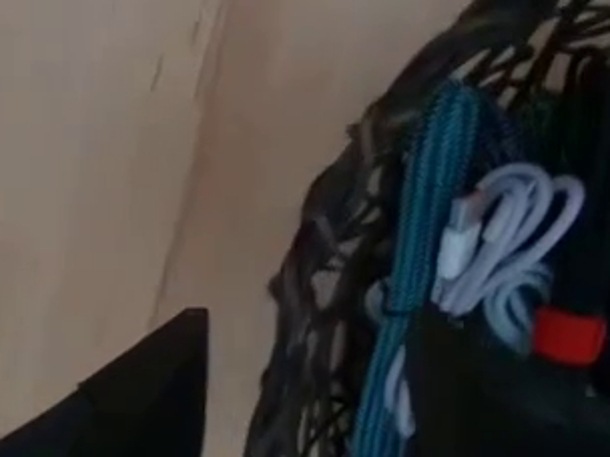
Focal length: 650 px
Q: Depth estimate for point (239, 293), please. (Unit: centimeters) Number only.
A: 26.9
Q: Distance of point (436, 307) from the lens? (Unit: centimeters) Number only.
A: 22.7
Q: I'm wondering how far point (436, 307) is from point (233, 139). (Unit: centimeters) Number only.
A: 10.2
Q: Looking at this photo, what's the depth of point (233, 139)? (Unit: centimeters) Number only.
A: 26.0
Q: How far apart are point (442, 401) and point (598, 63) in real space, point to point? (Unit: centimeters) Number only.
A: 18.0
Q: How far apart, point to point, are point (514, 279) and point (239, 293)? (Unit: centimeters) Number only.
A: 10.8
